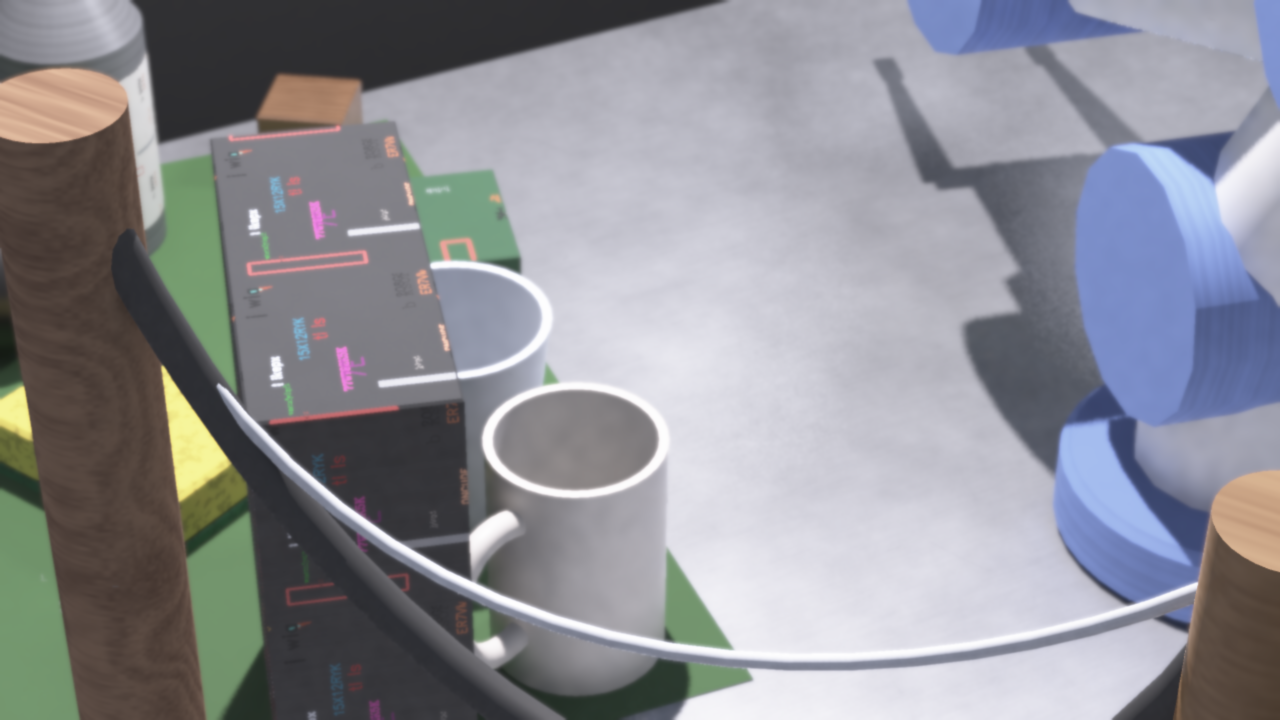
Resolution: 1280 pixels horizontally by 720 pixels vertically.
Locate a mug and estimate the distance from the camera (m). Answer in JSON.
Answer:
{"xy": [574, 533], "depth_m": 0.870}

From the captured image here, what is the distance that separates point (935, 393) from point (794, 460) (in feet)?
0.256

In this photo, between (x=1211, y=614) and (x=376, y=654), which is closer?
(x=1211, y=614)

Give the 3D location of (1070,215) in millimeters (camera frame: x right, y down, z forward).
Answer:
(203, -68, 1184)

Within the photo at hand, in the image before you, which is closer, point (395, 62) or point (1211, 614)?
point (1211, 614)

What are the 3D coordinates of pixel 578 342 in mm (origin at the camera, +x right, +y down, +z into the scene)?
(-27, -8, 1096)

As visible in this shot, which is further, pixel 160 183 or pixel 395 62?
pixel 395 62

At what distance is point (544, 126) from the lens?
4.087 feet

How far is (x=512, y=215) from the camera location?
117.9cm

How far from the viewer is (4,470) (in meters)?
1.013

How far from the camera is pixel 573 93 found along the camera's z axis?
4.175 ft

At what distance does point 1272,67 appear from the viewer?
786 millimetres

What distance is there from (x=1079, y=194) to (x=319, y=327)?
56.9 centimetres

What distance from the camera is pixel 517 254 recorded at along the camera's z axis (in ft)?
3.598

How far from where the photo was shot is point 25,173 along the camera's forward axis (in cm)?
46.7

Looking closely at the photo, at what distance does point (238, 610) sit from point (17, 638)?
0.082 metres

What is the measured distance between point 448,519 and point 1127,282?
1.038ft

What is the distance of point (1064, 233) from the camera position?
1.171 meters
